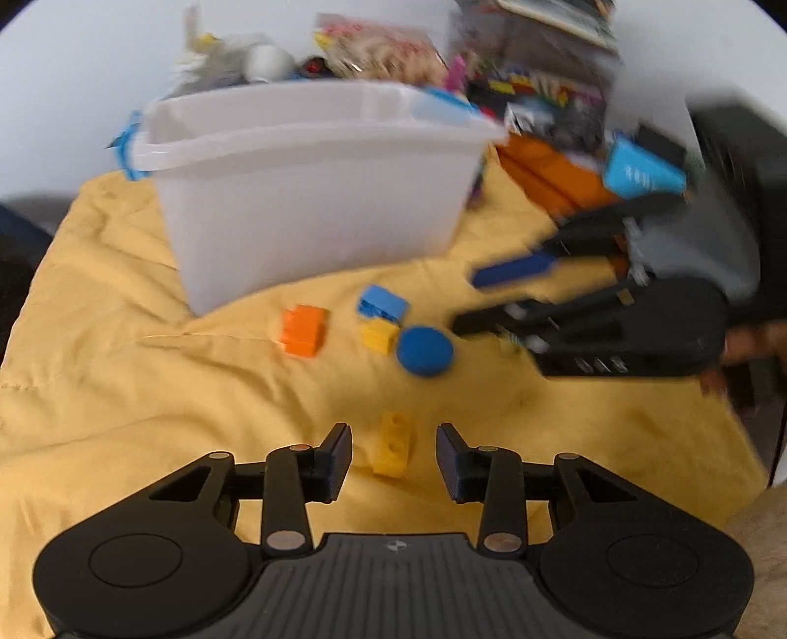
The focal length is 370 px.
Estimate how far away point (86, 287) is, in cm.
23.1
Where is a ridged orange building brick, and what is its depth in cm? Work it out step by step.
Position in the image: (304, 329)
Edges: (280, 326), (325, 335)
Size in the image = √((325 − 280)² + (335 − 326)²) = 46 px
Physical size ≈ 3.0 cm
Depth = focal length × physical size ÷ size in the image = 370 × 3.0 ÷ 46 = 24.1 cm
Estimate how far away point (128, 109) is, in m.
0.478
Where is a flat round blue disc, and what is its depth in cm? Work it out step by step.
Position in the image: (424, 344)
Edges: (395, 352), (453, 352)
Size in the image = 453 − 395 = 58 px
Physical size ≈ 3.9 cm
Depth = focal length × physical size ÷ size in the image = 370 × 3.9 ÷ 58 = 24.9 cm
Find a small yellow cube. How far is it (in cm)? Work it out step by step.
Position in the image: (378, 335)
Edges: (359, 329), (395, 341)
Size in the image = √((395 − 359)² + (341 − 329)²) = 38 px
Physical size ≈ 2.5 cm
Depth = focal length × physical size ÷ size in the image = 370 × 2.5 ÷ 38 = 24.3 cm
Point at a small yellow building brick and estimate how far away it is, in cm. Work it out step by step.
Position in the image: (393, 444)
Edges: (377, 441), (412, 449)
Size in the image = √((412 − 377)² + (449 − 441)²) = 36 px
Physical size ≈ 1.9 cm
Depth = focal length × physical size ÷ size in the image = 370 × 1.9 ÷ 36 = 19.5 cm
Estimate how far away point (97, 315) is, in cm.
21.6
